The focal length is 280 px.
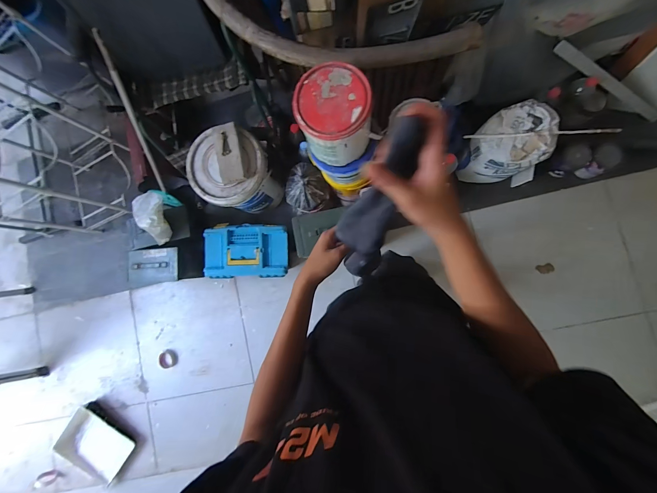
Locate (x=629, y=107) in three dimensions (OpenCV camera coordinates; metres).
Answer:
(1.206, -0.558, 1.139)

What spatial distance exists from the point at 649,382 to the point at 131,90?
2.342 m

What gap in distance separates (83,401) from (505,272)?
2.248 m

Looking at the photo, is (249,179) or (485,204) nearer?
(249,179)

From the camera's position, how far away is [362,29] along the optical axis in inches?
28.76

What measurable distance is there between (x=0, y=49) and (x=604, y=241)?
2797 mm

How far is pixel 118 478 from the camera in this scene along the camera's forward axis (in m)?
1.391

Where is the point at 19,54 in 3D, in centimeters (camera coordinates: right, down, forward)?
(-142.1, -88.3, 130.7)

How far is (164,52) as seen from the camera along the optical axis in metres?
0.993

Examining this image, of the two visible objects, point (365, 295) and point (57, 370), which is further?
point (57, 370)

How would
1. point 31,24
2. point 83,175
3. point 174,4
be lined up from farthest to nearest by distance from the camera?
point 83,175 > point 31,24 > point 174,4

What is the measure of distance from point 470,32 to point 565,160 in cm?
79.4

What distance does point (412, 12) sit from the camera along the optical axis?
0.707m

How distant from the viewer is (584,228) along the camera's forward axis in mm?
1326

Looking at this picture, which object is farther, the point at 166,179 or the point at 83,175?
the point at 83,175

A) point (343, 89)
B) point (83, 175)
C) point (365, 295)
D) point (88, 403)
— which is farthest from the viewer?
point (83, 175)

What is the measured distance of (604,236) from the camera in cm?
129.5

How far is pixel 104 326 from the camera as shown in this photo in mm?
1538

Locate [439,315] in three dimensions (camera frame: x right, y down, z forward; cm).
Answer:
(13.9, 8.6, 35.5)

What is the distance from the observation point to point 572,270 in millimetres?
1358

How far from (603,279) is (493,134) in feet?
2.924

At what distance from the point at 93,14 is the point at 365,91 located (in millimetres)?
860

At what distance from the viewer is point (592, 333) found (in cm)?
129.2
